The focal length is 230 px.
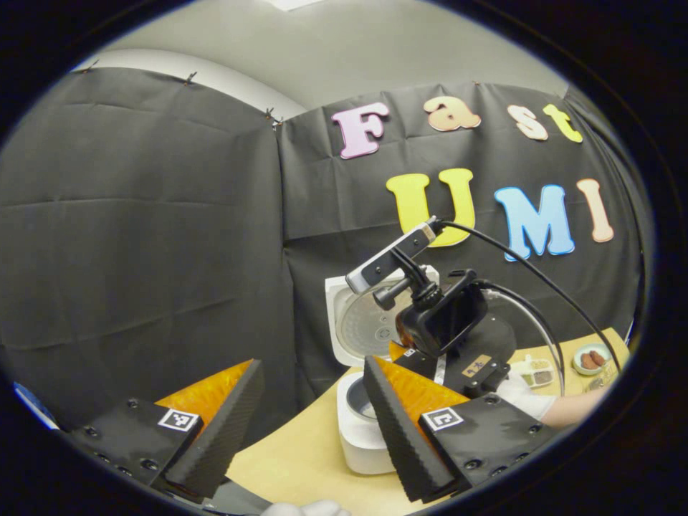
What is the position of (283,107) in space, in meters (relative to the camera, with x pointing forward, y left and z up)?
(1.922, 0.581, 1.859)

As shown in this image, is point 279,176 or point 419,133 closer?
point 419,133

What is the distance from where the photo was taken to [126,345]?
1.237 feet

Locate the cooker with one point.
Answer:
(358,437)

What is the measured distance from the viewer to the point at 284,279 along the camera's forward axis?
1017 mm

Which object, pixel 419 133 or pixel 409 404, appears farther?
pixel 419 133

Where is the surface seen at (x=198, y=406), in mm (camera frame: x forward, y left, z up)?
(69, 65, -80)

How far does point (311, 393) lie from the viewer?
3.380ft

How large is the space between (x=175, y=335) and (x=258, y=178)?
833mm

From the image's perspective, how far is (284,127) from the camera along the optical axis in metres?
1.08

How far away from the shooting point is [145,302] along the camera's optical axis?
0.47 m

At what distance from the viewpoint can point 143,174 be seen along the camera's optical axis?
1.561ft

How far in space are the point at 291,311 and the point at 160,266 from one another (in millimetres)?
638

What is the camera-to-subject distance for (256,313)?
857 mm

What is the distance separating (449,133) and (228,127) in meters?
0.99

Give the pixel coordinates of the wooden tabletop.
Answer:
(297,459)

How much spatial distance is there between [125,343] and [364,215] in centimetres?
101.5

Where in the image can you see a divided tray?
(537, 373)

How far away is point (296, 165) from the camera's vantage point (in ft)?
3.45

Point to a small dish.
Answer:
[591,358]

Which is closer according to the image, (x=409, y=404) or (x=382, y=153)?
(x=409, y=404)
